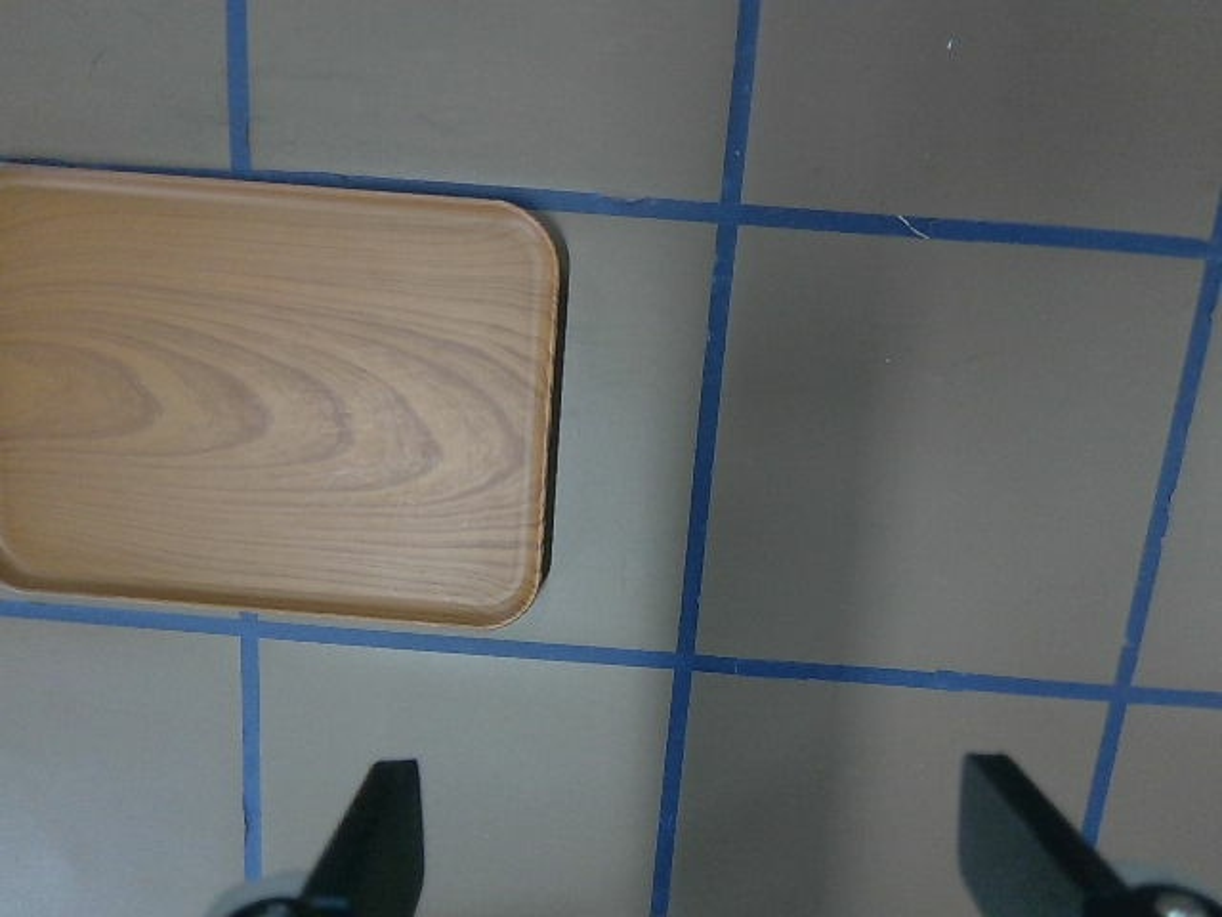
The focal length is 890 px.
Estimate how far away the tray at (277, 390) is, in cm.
47.6
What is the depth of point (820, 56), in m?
0.423
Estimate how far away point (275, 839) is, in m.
0.525
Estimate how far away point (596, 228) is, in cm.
44.3
